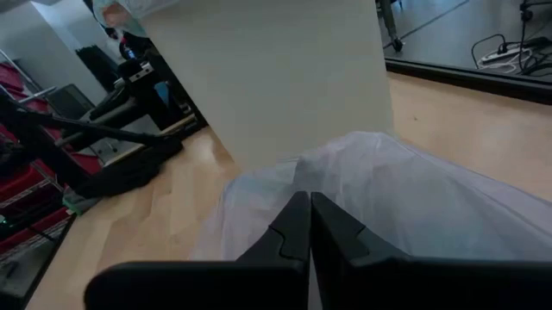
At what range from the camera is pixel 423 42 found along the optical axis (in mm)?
2724

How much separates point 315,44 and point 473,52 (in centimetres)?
252.0

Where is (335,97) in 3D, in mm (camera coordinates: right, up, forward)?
(58, 60, 283)

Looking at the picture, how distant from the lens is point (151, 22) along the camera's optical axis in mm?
215

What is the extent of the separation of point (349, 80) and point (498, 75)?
0.239 m

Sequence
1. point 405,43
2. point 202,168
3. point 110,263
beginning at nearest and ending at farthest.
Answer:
point 110,263, point 202,168, point 405,43

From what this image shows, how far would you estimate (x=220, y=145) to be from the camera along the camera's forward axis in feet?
1.989

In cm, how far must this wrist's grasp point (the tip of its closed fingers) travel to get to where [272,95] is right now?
17.8

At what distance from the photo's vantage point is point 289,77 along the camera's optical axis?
26.2cm

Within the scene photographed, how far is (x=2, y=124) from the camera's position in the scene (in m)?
0.596

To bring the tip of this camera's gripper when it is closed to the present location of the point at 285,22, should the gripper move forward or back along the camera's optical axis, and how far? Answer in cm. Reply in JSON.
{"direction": "forward", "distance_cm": 12.7}

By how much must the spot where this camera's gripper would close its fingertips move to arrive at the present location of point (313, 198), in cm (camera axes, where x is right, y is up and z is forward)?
(0.2, 0.4, -1.2)

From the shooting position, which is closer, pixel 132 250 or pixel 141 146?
pixel 132 250

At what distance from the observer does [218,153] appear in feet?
1.909

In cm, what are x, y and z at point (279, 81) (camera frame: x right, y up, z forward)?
(0.2, 7.1, 26.3)

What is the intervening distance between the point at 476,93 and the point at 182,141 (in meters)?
0.636

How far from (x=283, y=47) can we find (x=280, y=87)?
3.6 centimetres

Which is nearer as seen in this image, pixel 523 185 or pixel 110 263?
pixel 523 185

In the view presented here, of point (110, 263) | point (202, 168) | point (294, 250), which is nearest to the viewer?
point (294, 250)

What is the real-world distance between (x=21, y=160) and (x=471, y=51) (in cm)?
277.4

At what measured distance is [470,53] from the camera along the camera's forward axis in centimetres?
216.2

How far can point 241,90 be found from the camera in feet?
0.853

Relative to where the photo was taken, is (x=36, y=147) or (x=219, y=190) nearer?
(x=219, y=190)

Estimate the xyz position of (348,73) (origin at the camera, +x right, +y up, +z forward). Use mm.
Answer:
(69, 81, 273)

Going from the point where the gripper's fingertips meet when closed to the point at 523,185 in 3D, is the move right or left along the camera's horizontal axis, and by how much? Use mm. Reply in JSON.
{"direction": "right", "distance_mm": 211}

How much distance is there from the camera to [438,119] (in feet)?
1.223

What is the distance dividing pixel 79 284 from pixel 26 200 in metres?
2.592
